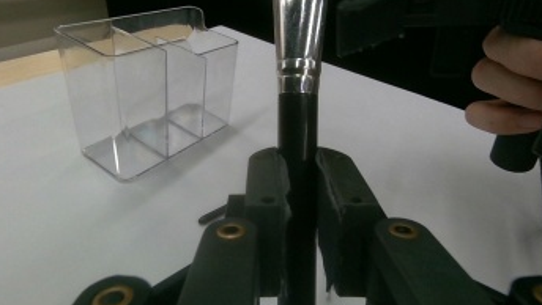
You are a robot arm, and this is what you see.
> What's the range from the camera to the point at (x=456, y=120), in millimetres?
~442 mm.
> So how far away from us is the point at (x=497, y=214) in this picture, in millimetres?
~301 mm.
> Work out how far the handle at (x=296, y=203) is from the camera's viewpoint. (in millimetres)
~90 mm.
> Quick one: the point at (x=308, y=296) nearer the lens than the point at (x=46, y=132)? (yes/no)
Yes.
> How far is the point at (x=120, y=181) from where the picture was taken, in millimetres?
~256 mm.
